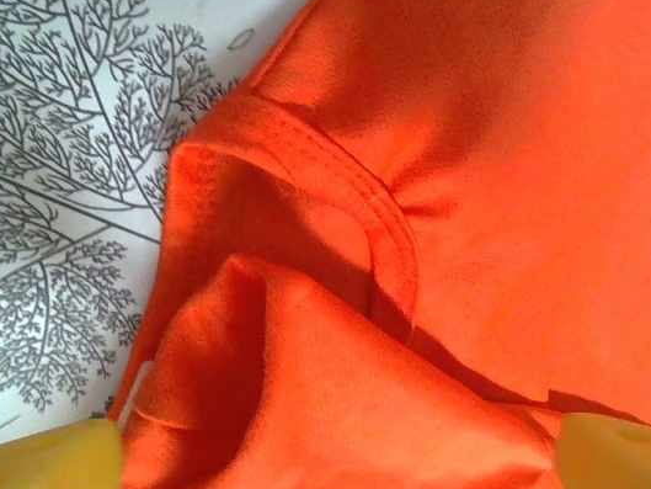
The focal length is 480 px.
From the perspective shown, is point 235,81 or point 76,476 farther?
point 235,81

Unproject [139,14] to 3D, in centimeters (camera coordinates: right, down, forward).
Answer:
(-4.0, -5.0, 10.6)

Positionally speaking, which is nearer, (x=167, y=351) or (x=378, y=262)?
(x=167, y=351)

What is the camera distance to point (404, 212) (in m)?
0.14

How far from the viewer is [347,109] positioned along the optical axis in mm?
123

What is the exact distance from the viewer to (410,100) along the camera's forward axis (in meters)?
0.13

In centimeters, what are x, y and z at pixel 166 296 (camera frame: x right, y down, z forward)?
(-4.2, 1.4, 12.5)

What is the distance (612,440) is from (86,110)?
4.78 inches

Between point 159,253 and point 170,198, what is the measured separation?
0.01 m

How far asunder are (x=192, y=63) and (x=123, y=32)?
0.051ft

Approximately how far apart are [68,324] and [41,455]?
4.9cm

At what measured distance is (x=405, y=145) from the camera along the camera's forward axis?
5.11 inches

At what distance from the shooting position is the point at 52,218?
0.11 m

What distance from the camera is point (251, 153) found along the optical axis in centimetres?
11.5

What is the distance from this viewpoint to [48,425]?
0.12 meters

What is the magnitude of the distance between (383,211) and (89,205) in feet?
0.24

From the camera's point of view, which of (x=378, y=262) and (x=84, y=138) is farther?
(x=378, y=262)

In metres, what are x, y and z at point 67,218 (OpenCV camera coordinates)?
(-0.060, -0.006, 0.111)

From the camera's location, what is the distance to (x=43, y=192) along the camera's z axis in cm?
10.8

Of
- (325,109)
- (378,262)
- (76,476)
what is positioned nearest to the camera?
(76,476)

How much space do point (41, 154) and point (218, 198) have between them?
4.0 centimetres

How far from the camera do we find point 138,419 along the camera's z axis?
0.12 metres

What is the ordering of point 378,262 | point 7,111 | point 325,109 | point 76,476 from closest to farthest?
1. point 76,476
2. point 7,111
3. point 325,109
4. point 378,262
